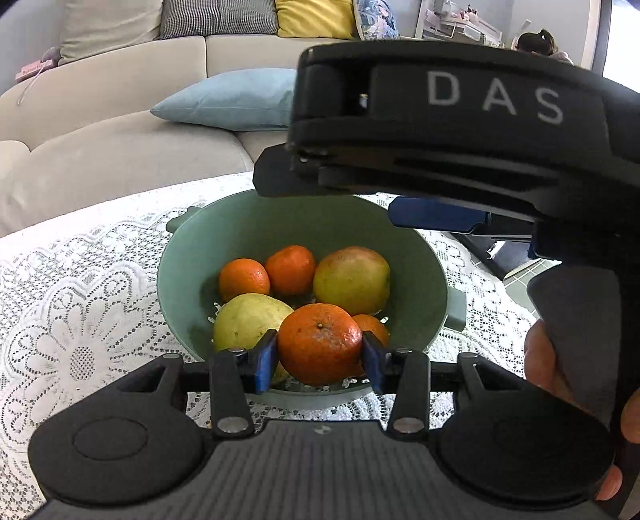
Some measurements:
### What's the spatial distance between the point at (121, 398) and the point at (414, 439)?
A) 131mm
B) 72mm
B

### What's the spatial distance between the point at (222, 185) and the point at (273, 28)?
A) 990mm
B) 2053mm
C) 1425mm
A

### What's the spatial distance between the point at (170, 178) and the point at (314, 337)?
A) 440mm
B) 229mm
A

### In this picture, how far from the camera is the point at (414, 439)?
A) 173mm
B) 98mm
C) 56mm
C

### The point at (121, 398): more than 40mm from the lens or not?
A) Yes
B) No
A

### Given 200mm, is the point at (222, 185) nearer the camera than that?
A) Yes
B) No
B

